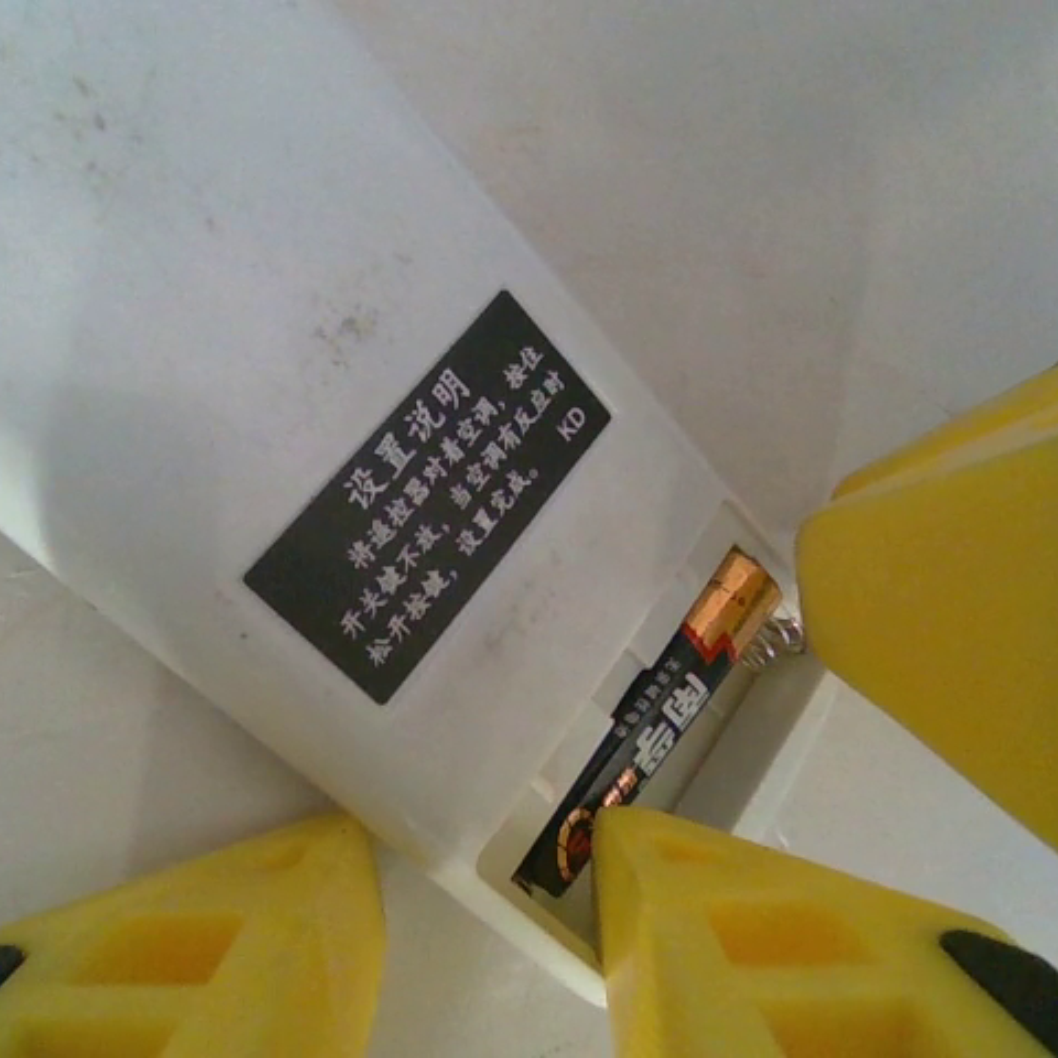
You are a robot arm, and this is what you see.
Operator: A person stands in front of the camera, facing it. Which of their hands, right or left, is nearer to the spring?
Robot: Left.
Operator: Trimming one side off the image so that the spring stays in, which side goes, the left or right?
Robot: Left.
